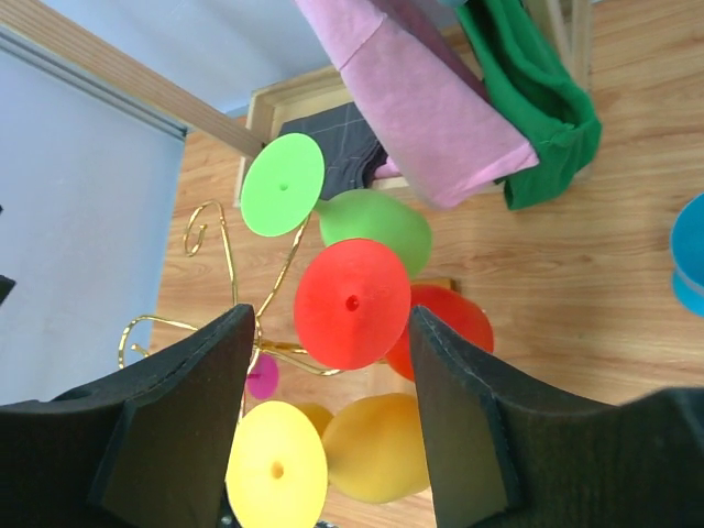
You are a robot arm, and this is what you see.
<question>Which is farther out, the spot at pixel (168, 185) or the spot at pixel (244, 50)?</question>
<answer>the spot at pixel (168, 185)</answer>
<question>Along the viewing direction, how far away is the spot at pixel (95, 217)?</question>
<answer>about 0.90 meters</answer>
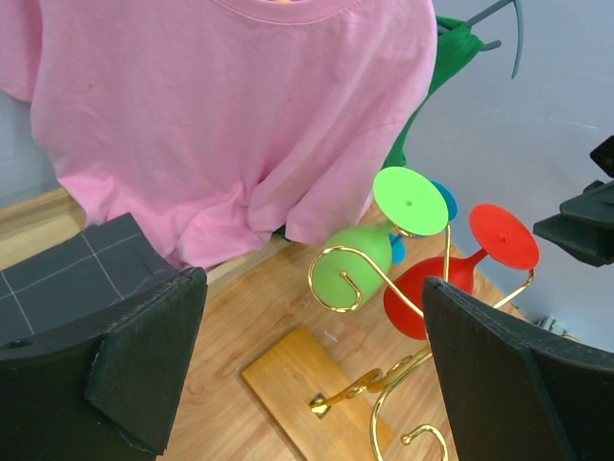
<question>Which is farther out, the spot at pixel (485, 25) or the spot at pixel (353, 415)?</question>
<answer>the spot at pixel (485, 25)</answer>
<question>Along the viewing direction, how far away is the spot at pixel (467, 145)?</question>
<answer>about 0.75 meters</answer>
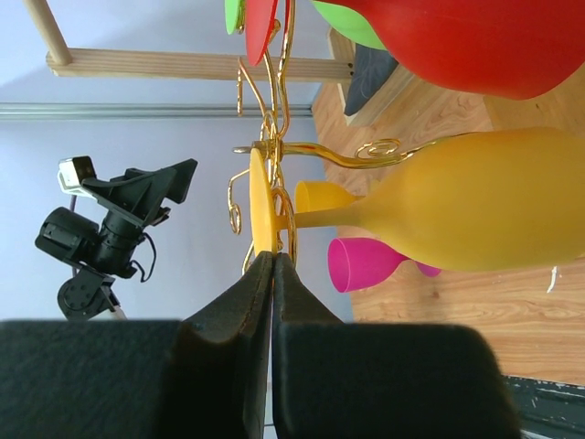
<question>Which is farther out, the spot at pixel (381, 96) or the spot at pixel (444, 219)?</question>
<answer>the spot at pixel (381, 96)</answer>
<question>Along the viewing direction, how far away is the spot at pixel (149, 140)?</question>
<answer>about 0.98 meters</answer>
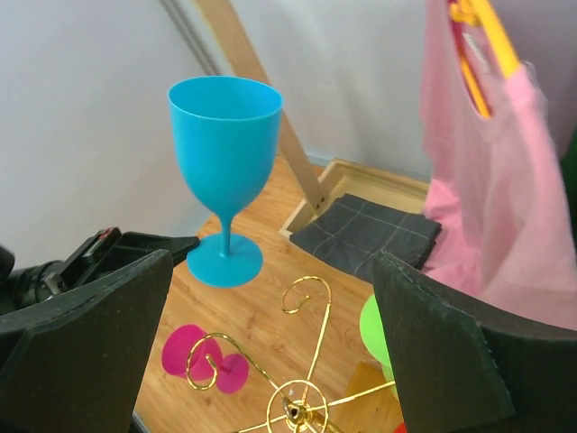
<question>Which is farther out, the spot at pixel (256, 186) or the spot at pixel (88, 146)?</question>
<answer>the spot at pixel (88, 146)</answer>
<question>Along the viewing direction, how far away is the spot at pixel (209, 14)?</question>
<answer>about 0.48 meters</answer>
